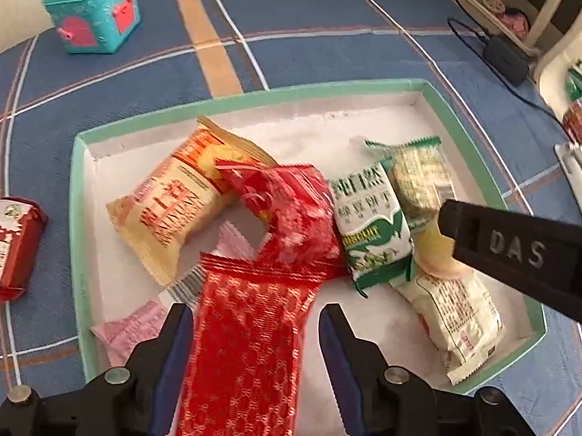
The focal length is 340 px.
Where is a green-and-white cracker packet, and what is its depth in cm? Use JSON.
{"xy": [371, 224], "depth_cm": 18.4}
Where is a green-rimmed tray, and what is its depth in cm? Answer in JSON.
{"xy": [304, 123], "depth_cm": 24.9}
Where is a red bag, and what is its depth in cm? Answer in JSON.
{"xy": [289, 198], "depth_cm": 16.4}
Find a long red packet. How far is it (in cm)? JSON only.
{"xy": [234, 429], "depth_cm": 13.2}
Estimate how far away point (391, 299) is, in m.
0.197
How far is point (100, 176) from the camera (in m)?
0.226
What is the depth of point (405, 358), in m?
0.182
